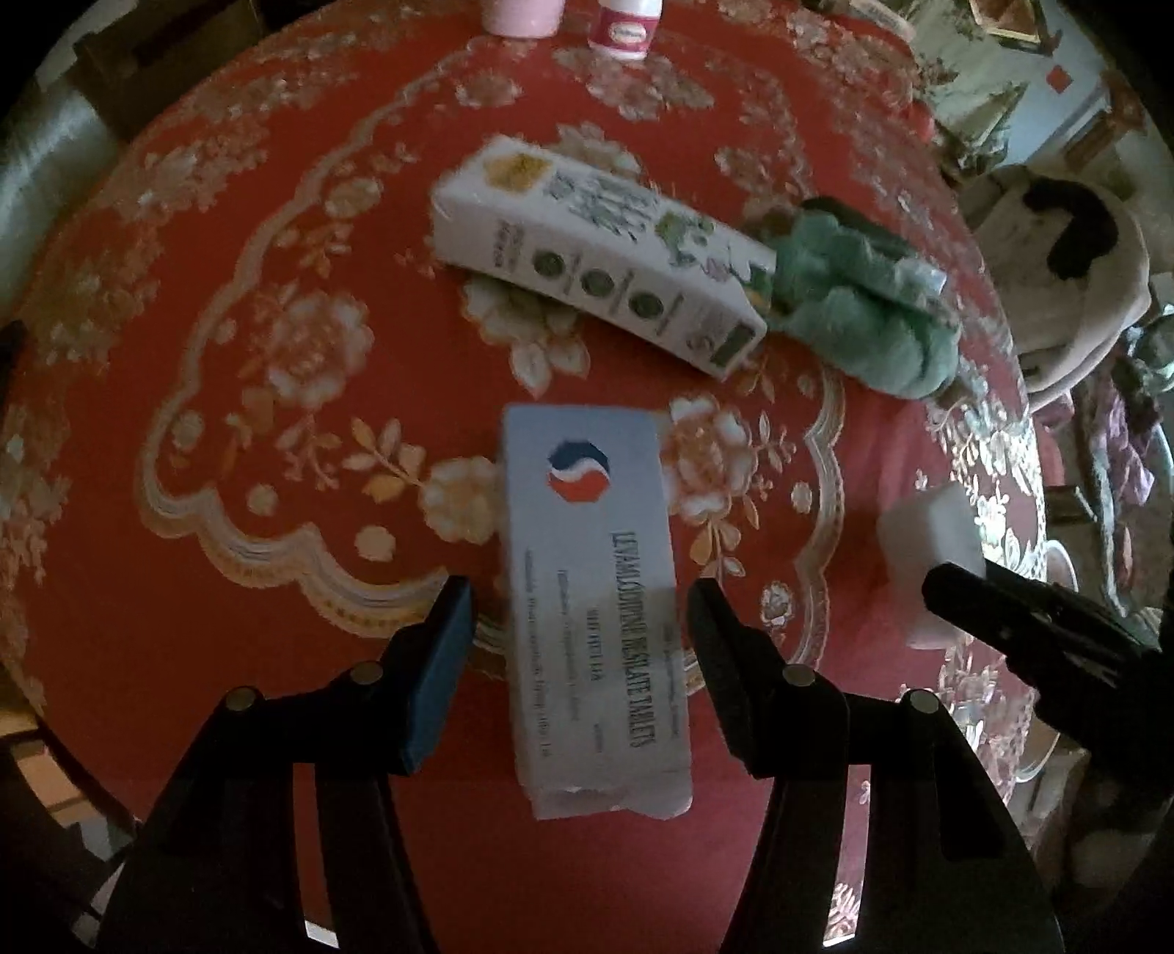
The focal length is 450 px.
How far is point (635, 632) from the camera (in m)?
0.115
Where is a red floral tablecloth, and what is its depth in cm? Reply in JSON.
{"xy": [292, 515], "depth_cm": 12.4}
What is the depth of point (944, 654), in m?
0.157
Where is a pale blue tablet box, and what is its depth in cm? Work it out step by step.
Position in the image: (593, 588)
Edge pixels: (507, 618), (677, 606)
Apparent size = sqrt((677 - 507)**2 + (618 - 606)**2) = 170 px
Real size ~ 4.6 cm
Distance from the camera = focal length * real size / apparent size = 450 * 4.6 / 170 = 12.2 cm
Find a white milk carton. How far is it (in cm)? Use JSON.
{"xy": [602, 249], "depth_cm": 12.6}
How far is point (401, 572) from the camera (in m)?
0.127
